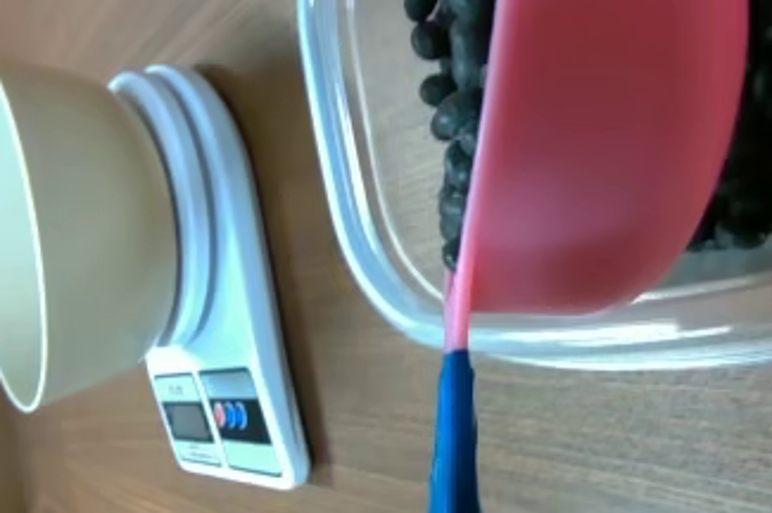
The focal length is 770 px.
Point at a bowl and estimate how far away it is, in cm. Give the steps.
Pixel: (65, 207)
Edge pixels: (43, 70), (91, 383)
Span in pixels = √((91 − 43)² + (383 − 70)²) = 317 px
Real span ≈ 13.6 cm
Depth = focal length × real span / span in pixels = 770 × 13.6 / 317 = 33.0 cm
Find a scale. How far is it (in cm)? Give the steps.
Pixel: (219, 371)
Edge pixels: (158, 68), (241, 480)
Span in pixels = √((241 − 158)² + (480 − 68)²) = 420 px
Real span ≈ 21.2 cm
Depth = focal length × real span / span in pixels = 770 × 21.2 / 420 = 38.9 cm
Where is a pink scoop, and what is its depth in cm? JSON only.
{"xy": [618, 39], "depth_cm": 10.0}
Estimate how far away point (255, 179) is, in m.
0.373
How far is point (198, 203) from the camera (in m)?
0.348
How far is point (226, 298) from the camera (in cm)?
36.3
